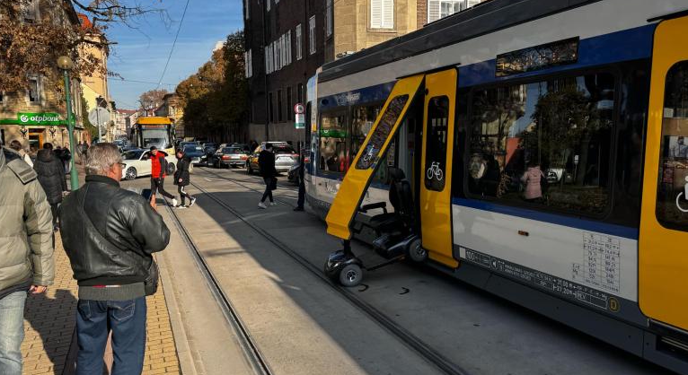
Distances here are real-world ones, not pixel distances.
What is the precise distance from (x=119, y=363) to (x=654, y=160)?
13.0 ft

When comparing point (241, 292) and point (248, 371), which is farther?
point (241, 292)

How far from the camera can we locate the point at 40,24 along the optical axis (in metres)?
11.7

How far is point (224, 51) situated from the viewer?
186 feet

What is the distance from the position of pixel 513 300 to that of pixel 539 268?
24.9 inches

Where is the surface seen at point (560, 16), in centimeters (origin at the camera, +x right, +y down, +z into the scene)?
(194, -154, 487)

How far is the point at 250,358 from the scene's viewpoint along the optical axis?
492 cm

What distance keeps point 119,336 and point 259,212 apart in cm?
1068

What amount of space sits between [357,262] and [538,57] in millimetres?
3435

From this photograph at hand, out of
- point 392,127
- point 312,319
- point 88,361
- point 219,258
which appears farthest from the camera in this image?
point 219,258

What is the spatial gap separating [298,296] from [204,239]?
4.51 meters

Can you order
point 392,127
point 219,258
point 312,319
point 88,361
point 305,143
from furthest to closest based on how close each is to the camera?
point 305,143, point 219,258, point 392,127, point 312,319, point 88,361

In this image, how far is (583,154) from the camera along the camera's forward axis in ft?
15.3

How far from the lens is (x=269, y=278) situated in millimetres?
7609

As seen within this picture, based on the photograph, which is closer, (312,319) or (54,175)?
(312,319)

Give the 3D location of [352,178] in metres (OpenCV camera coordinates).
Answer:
(0.12, -0.13, 7.43)

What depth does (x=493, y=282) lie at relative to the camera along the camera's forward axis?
19.0 feet

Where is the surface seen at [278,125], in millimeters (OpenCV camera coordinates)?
(-5102, -4890, 42496)

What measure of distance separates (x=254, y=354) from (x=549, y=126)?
347cm

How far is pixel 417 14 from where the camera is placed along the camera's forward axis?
86.1 feet

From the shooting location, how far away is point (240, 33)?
56463mm

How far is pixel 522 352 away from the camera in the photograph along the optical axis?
4.94m

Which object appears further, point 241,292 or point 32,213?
point 241,292
